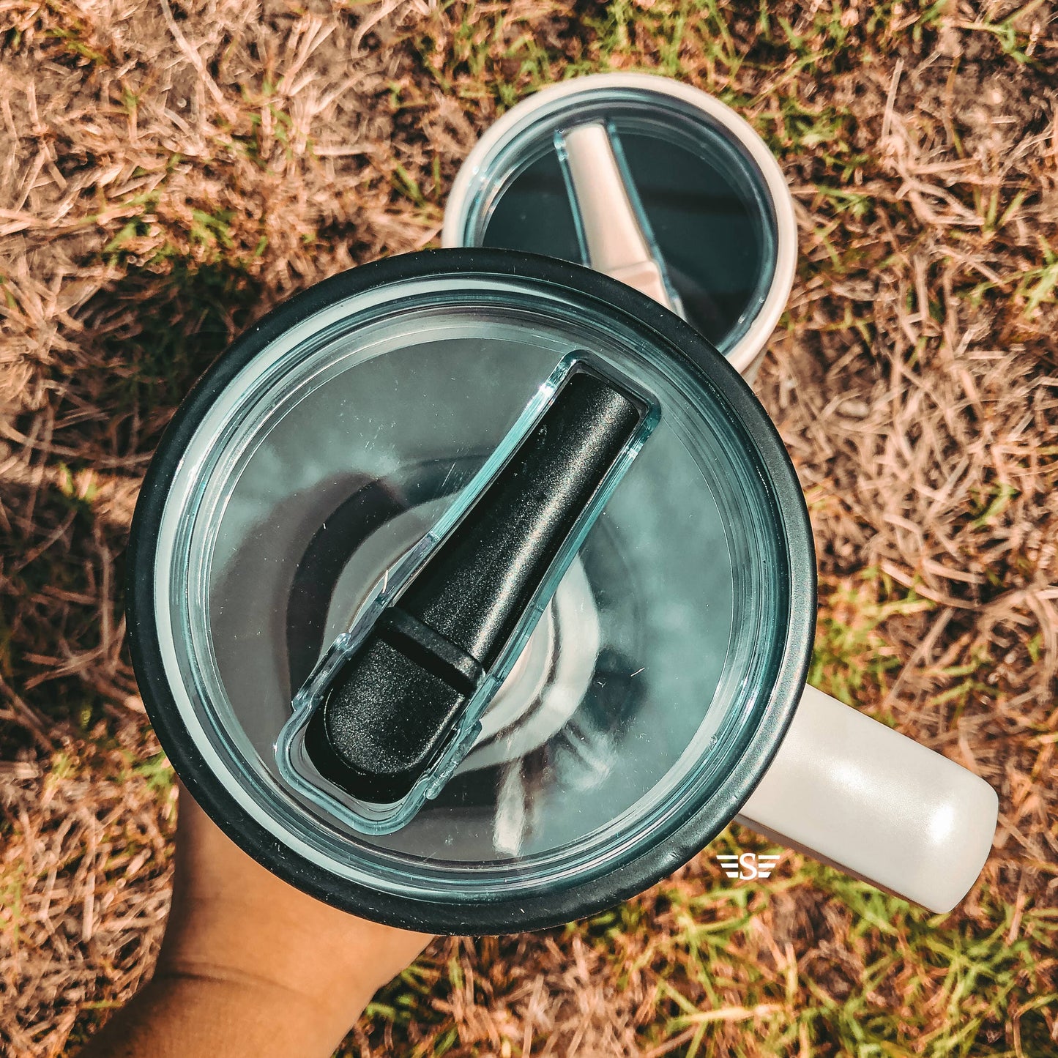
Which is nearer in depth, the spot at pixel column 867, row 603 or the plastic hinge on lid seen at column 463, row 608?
The plastic hinge on lid seen at column 463, row 608

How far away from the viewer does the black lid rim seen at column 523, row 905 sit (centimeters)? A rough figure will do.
22 cm

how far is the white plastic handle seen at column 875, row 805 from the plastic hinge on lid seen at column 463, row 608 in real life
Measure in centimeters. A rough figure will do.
8 cm

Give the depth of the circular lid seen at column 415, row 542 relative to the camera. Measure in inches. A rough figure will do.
10 in

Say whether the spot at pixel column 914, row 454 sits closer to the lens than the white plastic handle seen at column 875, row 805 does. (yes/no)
No

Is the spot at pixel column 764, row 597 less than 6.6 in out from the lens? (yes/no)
No

